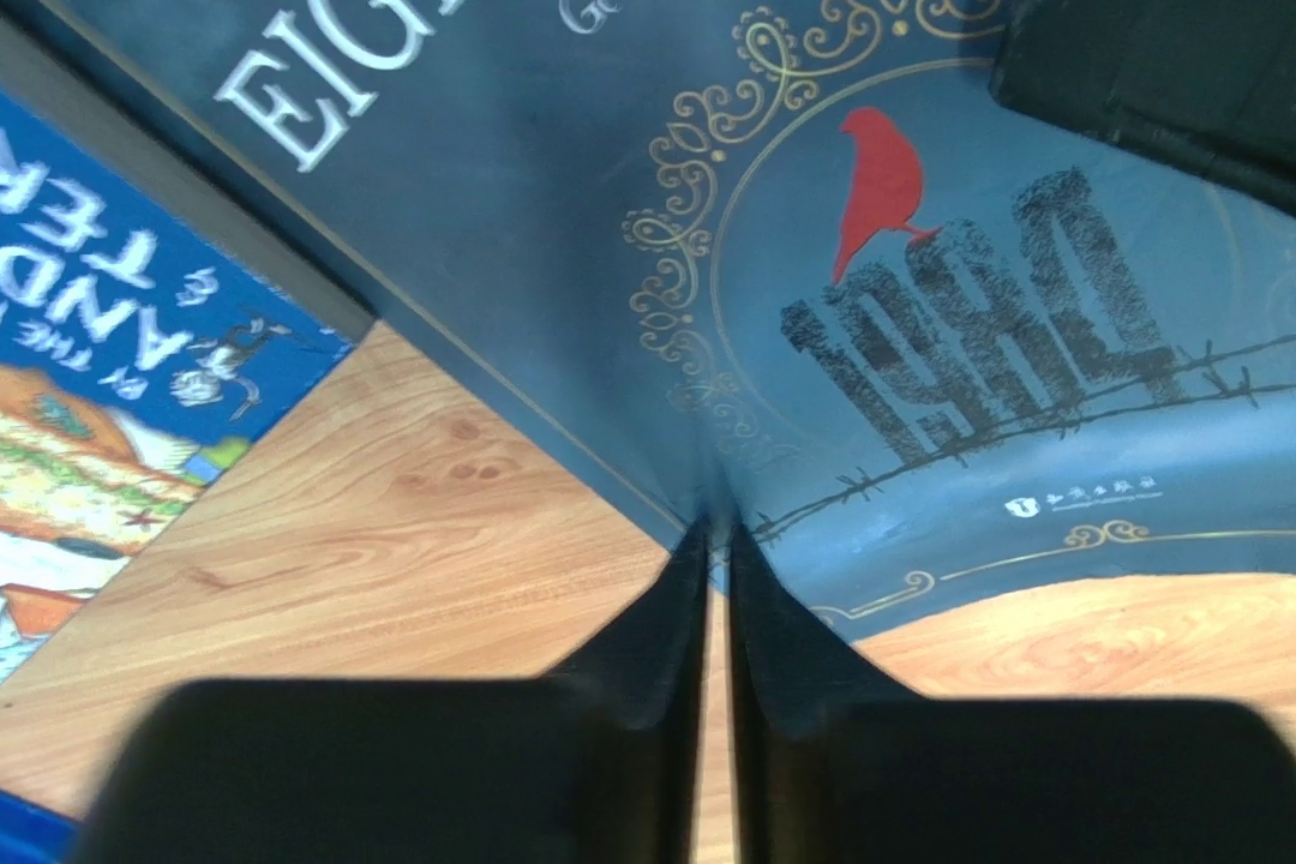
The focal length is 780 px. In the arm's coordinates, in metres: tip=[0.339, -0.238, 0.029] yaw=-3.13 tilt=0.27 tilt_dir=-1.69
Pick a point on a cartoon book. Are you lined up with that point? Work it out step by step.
Cartoon book: pixel (88, 414)
Where the gripper would land: (717, 503)
Gap right in the image ~ -0.099 m
Gap up in the image ~ 0.035 m
Image right, in the arm's axes = (cos(yaw), sin(yaw)) = (cos(-3.13), sin(-3.13)) = (-1.000, -0.012)
Image up, in the arm's axes = (-sin(yaw), cos(yaw)) = (0.012, -1.000)
Move = gap right * image right + gap up * image up = -0.099 * (-1.000, -0.012) + 0.035 * (0.012, -1.000) = (0.099, -0.034) m
Goal = tip + move = (0.339, -0.238) + (0.099, -0.034) = (0.438, -0.272) m
Length of the move = sqrt(0.099**2 + (-0.034)**2) = 0.105 m
Lined up (within 0.02 m)? 0.105 >= 0.02, so no
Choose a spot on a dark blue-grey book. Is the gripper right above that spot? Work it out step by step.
Dark blue-grey book: pixel (954, 342)
Where the gripper would land: (717, 503)
Gap right in the image ~ 0.042 m
Gap up in the image ~ 0.036 m
Image right, in the arm's axes = (cos(yaw), sin(yaw)) = (cos(-3.13), sin(-3.13)) = (-1.000, -0.012)
Image up, in the arm's axes = (-sin(yaw), cos(yaw)) = (0.012, -1.000)
Move = gap right * image right + gap up * image up = 0.042 * (-1.000, -0.012) + 0.036 * (0.012, -1.000) = (-0.042, -0.037) m
Goal = tip + move = (0.339, -0.238) + (-0.042, -0.037) = (0.297, -0.275) m
Length of the move = sqrt((-0.042)**2 + (-0.037)**2) = 0.056 m
Lined up (within 0.02 m)? 0.056 >= 0.02, so no
